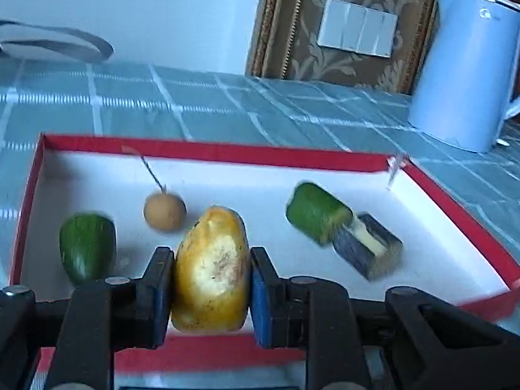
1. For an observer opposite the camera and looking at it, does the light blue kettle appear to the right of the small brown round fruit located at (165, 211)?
No.
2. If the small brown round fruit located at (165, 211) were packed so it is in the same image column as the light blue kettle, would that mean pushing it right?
Yes.
